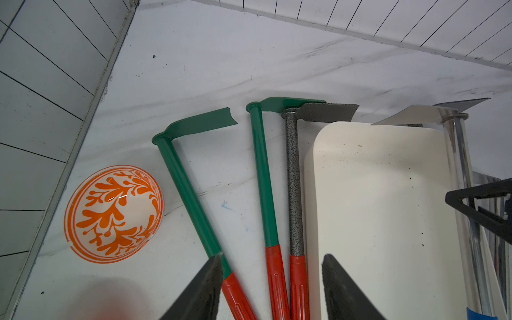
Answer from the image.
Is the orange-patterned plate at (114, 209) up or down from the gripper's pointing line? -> down
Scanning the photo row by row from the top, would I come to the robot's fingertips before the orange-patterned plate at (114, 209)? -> no
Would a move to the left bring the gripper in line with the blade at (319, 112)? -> no
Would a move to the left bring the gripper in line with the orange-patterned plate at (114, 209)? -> yes
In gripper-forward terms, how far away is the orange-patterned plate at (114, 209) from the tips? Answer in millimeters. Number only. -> 141
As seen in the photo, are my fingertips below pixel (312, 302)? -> no
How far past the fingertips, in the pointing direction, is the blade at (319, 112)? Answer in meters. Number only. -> 0.263
